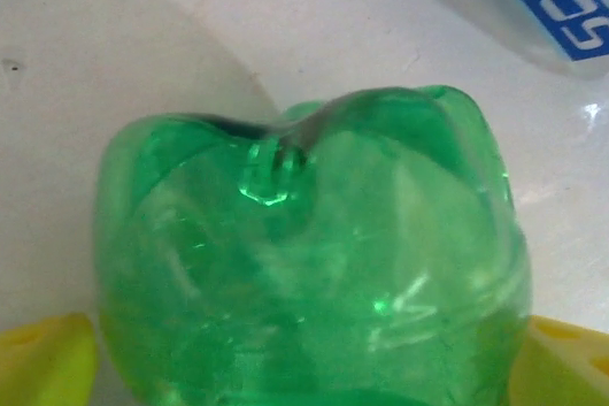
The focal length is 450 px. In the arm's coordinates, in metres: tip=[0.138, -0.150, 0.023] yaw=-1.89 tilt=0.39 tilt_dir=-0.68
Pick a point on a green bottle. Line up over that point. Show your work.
Green bottle: pixel (314, 274)
Going straight down, the gripper lands at: (287, 335)
Offset right in the image ≈ 0.002 m
Offset up in the image ≈ 0.021 m
Image right, in the arm's axes = (cos(yaw), sin(yaw)) = (cos(-1.89), sin(-1.89)) = (-0.314, -0.949)
Image up, in the arm's axes = (-sin(yaw), cos(yaw)) = (0.949, -0.314)
Move = offset right · image right + offset up · image up = 0.002 · (-0.314, -0.949) + 0.021 · (0.949, -0.314) = (0.019, -0.008) m
Goal = tip + move = (0.138, -0.150) + (0.019, -0.008) = (0.157, -0.158) m
Distance to move = √(0.019² + (-0.008)²) = 0.021 m
Already lined up (within 0.02 m)? 0.021 ≥ 0.02, so no
